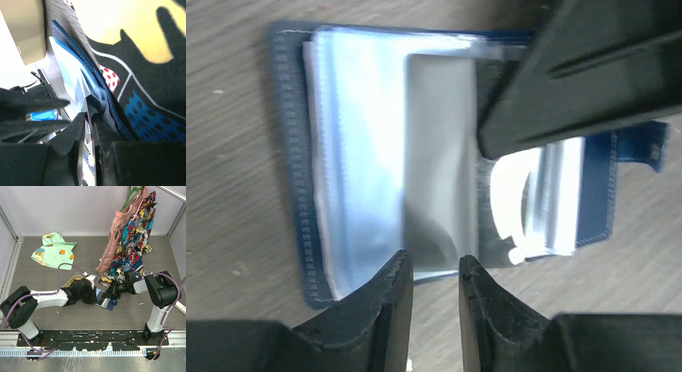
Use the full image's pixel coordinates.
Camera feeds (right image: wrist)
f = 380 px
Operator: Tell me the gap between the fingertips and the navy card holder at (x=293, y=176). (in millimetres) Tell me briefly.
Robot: It measures 61 mm.
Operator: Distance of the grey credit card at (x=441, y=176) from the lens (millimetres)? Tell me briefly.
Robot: 153 mm from the camera.
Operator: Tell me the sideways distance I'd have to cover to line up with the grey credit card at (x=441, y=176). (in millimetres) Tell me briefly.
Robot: About 3 mm right, I think.
